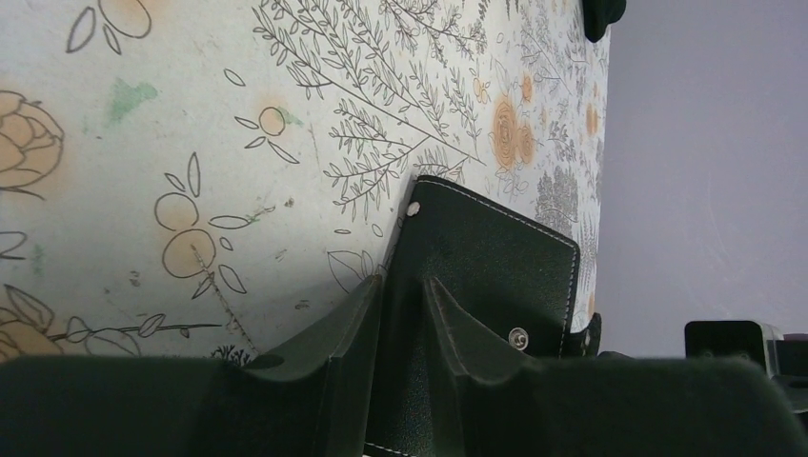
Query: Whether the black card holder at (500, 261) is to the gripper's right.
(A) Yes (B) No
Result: A
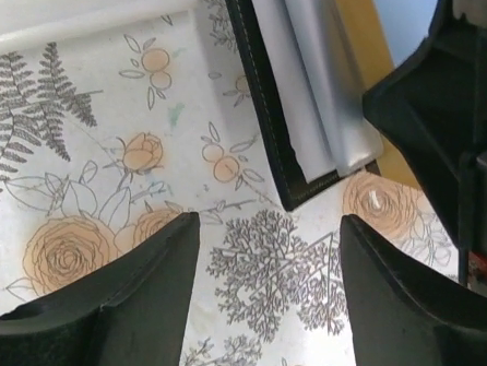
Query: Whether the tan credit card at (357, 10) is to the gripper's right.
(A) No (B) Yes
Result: B
